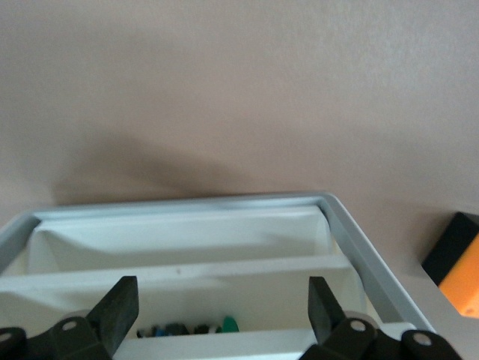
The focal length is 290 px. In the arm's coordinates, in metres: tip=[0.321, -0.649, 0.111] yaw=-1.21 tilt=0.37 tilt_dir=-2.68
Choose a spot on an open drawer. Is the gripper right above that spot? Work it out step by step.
Open drawer: at (224, 207)
Going straight down, the gripper lands at: (225, 198)
Error right in the picture ≈ 0.000 m
Error up in the picture ≈ -0.006 m
Picture right, in the arm's axes = (cos(yaw), sin(yaw)) = (cos(-1.21), sin(-1.21)) = (0.353, -0.936)
Picture up, in the arm's axes = (-sin(yaw), cos(yaw)) = (0.936, 0.353)
Move = error right × picture right + error up × picture up = 0.000 × (0.353, -0.936) + (-0.006) × (0.936, 0.353) = (-0.006, -0.002) m
Goal = tip + move = (0.321, -0.649) + (-0.006, -0.002) = (0.315, -0.651) m
Distance to move = √((-0.006)² + (-0.002)²) = 0.006 m
Lined up (within 0.02 m)? 0.006 < 0.02, so yes
